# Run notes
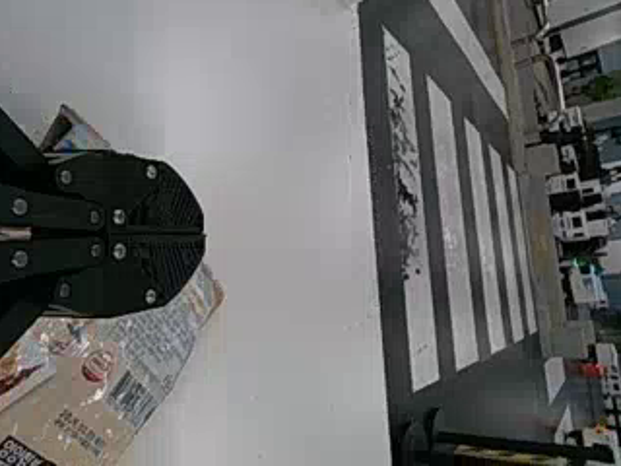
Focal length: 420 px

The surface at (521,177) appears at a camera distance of 6.07 m.
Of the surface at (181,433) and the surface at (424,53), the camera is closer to the surface at (181,433).
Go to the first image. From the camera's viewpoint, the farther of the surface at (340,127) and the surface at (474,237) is the surface at (474,237).
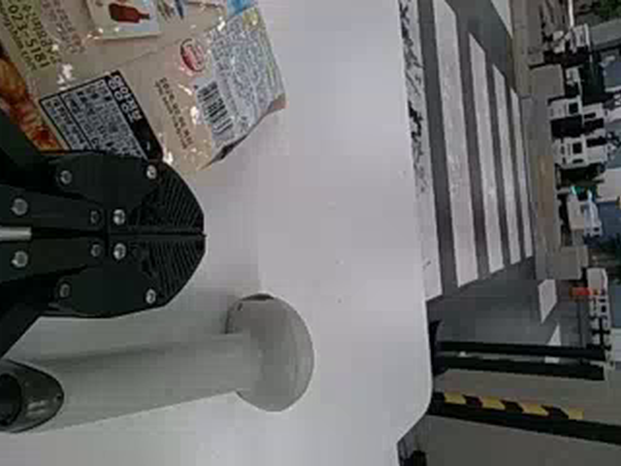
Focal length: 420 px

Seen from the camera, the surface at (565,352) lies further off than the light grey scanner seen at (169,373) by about 2.00 m.
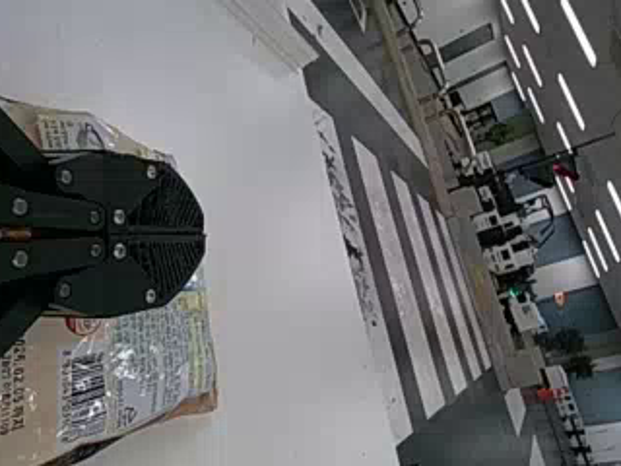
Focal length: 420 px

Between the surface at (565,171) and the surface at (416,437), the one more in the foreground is the surface at (416,437).
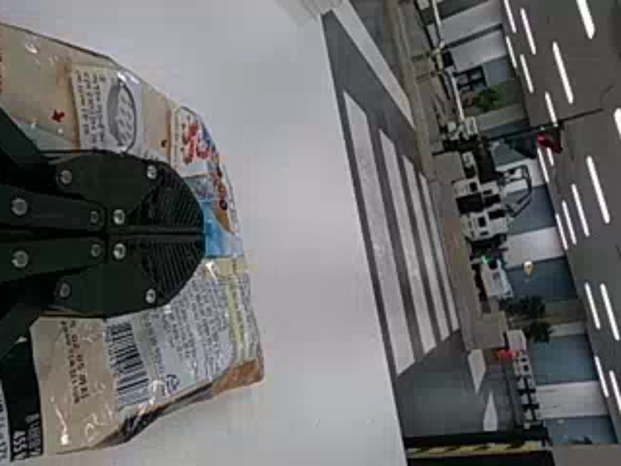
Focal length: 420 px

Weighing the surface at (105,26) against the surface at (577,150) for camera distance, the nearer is the surface at (105,26).
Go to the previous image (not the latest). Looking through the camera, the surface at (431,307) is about 3.90 m away.
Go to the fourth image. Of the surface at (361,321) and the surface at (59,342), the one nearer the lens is the surface at (59,342).
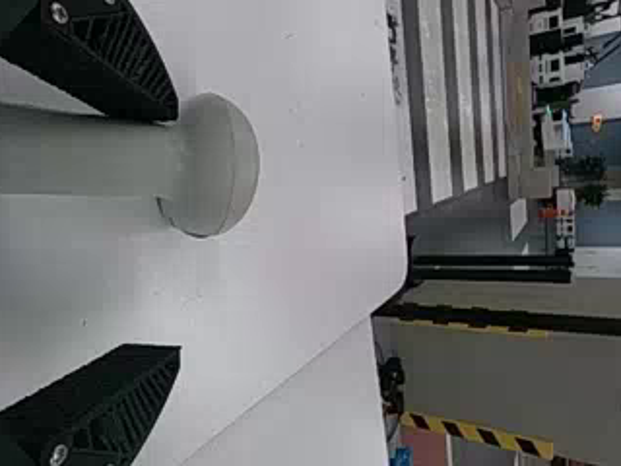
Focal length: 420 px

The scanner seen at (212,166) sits 0.20 m from the camera.
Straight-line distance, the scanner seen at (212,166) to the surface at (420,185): 2.76 m.
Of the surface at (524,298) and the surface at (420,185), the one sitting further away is the surface at (420,185).
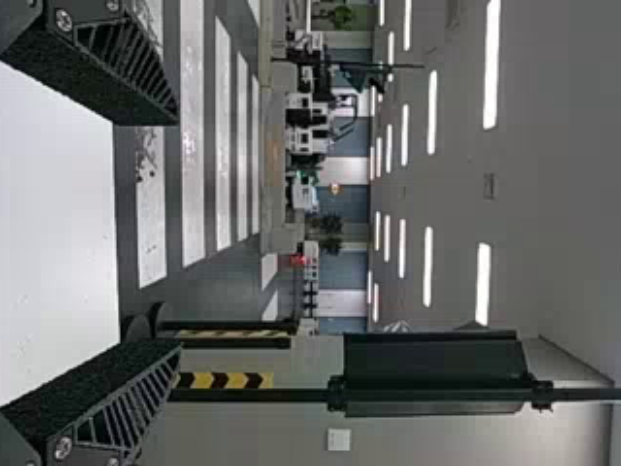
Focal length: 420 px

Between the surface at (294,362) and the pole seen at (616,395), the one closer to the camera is the pole seen at (616,395).
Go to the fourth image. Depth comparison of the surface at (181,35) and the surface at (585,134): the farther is the surface at (585,134).
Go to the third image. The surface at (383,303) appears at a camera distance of 2.85 m.
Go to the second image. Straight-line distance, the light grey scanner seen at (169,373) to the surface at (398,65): 0.51 m.
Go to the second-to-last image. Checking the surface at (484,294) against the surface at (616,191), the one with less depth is the surface at (484,294).
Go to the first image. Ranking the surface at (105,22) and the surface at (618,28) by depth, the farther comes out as the surface at (618,28).
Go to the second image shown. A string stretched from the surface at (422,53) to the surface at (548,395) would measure 2.21 m.
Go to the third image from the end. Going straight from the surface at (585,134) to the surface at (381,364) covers 8.66 m.
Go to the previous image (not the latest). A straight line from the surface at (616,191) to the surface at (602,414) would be 13.08 m long.
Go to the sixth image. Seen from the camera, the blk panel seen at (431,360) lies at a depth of 1.64 m.
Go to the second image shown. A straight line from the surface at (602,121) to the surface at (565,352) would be 7.83 m long.
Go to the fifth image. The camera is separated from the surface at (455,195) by 3.54 m.
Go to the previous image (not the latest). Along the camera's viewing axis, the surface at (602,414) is 1.83 m out.
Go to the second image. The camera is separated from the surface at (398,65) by 0.57 m.
